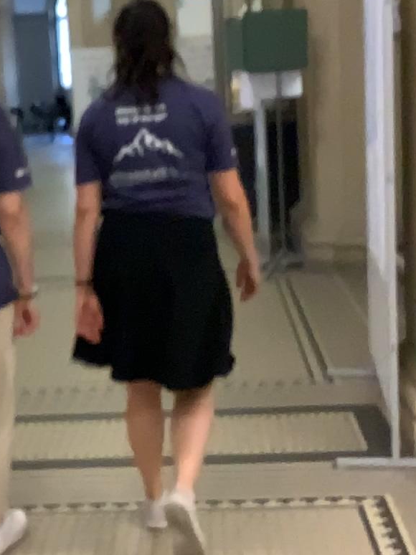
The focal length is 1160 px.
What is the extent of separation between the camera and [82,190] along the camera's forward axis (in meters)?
3.44

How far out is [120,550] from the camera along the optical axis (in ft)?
11.9

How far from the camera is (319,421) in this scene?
4.75 meters

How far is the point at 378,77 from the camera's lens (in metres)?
4.19

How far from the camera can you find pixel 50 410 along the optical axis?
495 cm

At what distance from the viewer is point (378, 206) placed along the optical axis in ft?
14.2

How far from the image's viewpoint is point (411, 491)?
4.07 m

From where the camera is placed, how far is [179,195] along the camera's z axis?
338 cm
